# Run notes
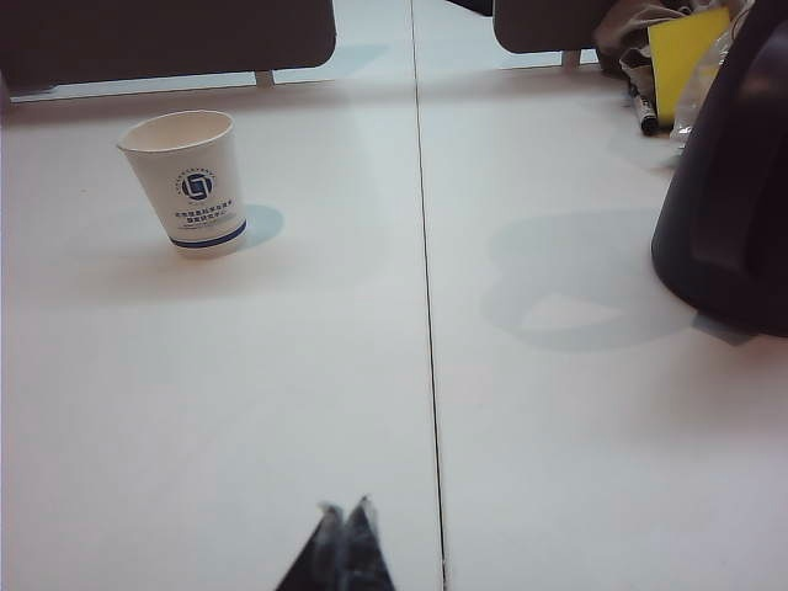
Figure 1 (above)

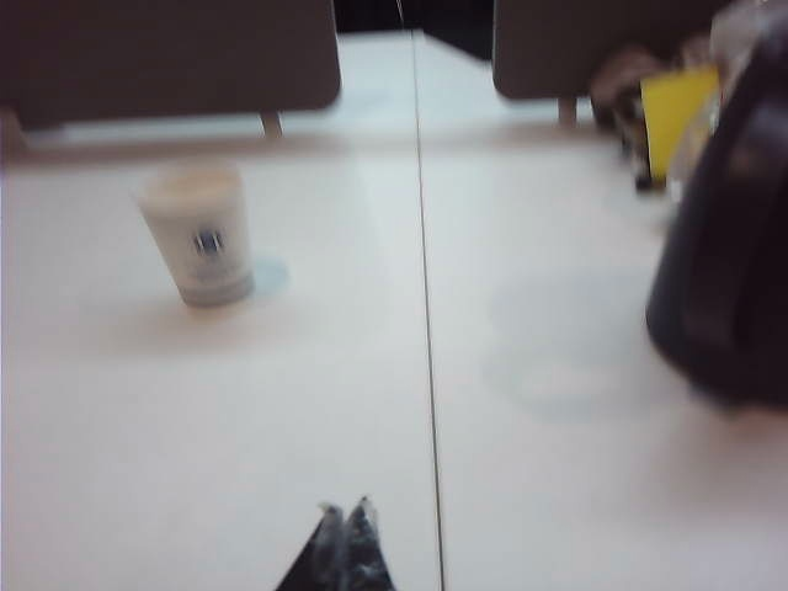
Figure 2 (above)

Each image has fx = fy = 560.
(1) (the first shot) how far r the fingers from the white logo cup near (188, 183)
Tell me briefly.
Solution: My estimate: 31.0 cm.
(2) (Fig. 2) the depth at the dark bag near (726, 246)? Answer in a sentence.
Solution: That's 26.4 cm.
